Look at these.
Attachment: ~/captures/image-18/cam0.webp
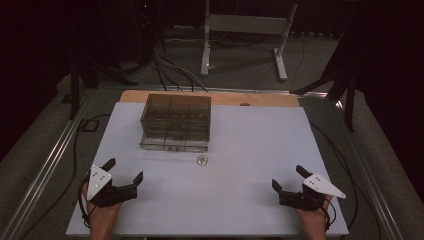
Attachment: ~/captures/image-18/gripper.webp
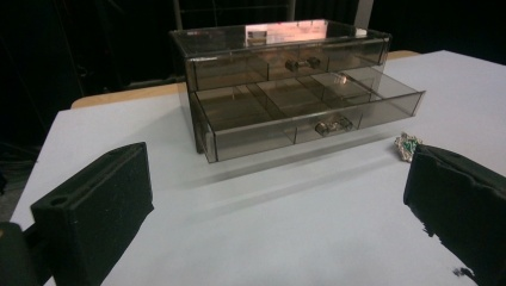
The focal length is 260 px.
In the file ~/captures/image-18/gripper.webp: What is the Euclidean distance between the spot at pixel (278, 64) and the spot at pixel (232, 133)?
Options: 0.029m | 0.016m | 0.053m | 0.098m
0.098m
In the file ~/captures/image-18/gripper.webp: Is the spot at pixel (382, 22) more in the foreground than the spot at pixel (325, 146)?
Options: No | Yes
No
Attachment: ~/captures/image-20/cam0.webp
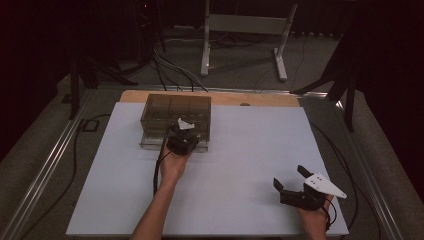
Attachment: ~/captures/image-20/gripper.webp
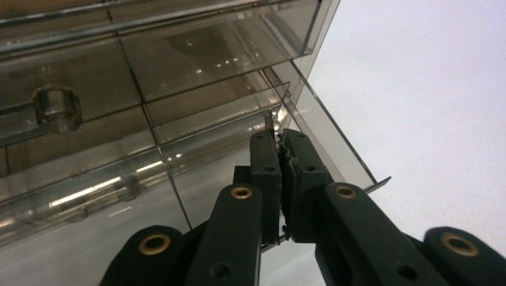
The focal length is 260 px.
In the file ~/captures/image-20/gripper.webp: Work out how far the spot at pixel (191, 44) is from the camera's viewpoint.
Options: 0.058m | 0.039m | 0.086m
0.086m
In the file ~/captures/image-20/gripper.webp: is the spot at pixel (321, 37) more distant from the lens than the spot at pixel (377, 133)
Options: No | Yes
No
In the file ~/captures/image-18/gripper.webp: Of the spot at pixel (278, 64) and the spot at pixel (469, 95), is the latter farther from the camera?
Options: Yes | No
Yes
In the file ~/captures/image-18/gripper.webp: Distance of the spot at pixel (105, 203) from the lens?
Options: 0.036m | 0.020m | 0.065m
0.065m
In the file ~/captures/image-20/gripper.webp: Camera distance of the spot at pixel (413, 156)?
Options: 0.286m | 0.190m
0.190m
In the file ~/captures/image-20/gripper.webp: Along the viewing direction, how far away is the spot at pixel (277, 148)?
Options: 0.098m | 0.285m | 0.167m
0.098m
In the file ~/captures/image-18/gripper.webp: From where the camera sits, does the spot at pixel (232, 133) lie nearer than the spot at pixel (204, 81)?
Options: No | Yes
Yes
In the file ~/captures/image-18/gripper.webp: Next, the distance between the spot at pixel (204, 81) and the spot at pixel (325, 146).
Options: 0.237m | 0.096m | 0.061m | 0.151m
0.151m
